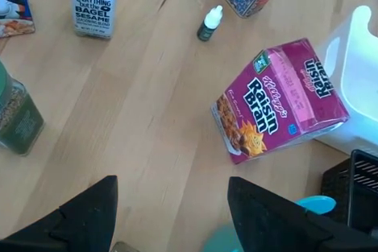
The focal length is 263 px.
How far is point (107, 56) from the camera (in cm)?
30.0
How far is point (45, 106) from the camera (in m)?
0.271
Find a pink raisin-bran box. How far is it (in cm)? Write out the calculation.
Pixel: (281, 96)
Opposite edges: (257, 54), (292, 143)
Size in the image = √((292 − 257)² + (143 − 54)²) = 96 px
Real size ≈ 7.3 cm
Depth = focal length × real size / size in the image = 263 × 7.3 / 96 = 20.0 cm
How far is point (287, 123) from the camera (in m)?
0.193
